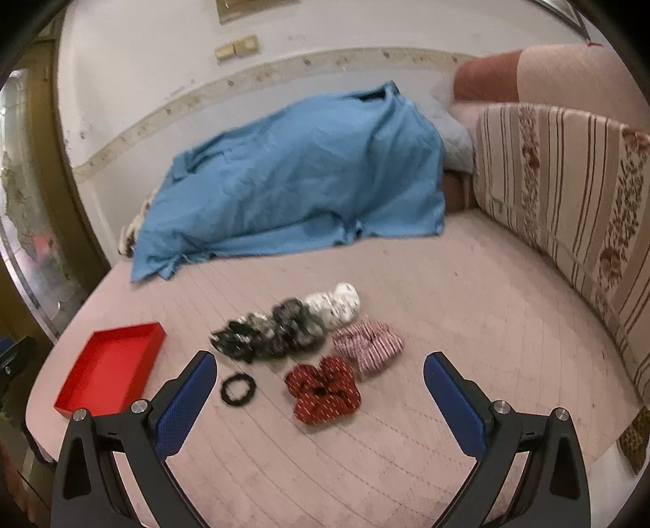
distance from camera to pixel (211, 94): 701 millimetres
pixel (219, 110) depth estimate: 746 millimetres
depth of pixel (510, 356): 253 millimetres
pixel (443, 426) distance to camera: 214 millimetres
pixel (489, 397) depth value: 221 millimetres
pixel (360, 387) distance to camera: 286 millimetres
